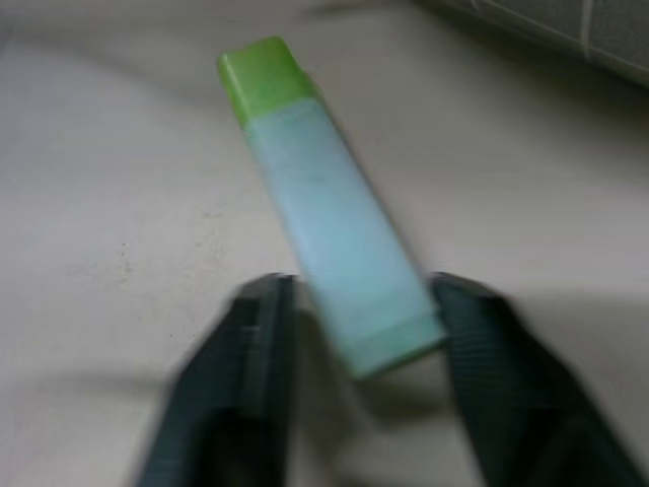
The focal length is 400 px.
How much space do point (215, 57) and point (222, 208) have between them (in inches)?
2.54

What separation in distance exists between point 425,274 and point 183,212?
71 millimetres

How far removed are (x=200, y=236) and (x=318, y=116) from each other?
4.9cm

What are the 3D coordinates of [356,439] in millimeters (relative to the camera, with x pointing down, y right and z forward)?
(42, 8, 85)

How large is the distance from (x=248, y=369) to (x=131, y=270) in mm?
64

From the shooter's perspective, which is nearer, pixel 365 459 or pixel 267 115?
pixel 365 459

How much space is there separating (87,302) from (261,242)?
0.050 metres

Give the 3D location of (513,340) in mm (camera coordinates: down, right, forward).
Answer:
(17, 34, 69)

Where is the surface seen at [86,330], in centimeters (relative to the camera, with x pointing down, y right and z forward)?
(2.3, -6.1, 10.4)

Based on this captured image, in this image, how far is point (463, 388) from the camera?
75mm

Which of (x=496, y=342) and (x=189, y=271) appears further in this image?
(x=189, y=271)

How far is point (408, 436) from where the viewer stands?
8.4 centimetres

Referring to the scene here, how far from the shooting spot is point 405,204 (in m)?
0.111

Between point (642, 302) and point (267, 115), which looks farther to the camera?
point (267, 115)

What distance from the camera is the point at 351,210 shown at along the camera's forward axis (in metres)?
0.099

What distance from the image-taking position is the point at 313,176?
4.17 inches

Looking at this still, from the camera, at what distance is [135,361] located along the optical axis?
98mm

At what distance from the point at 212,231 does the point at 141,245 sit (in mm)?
21

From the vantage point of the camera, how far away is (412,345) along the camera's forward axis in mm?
83

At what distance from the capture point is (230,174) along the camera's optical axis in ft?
0.399

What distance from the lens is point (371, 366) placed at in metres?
0.087
